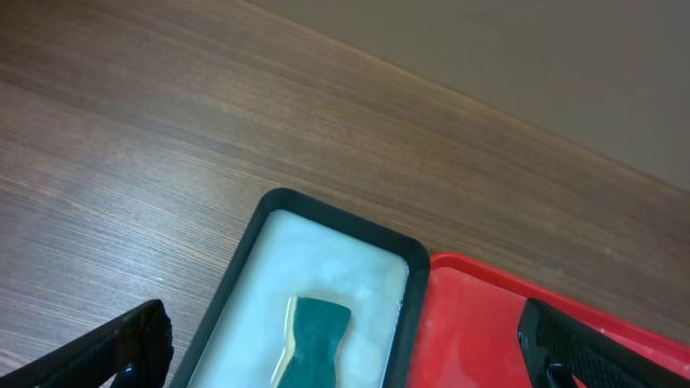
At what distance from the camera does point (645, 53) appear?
42.1 cm
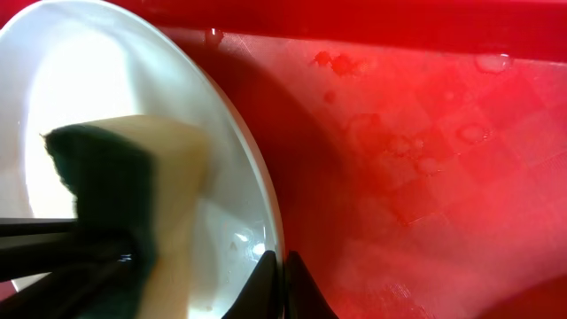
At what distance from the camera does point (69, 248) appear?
8.8 cm
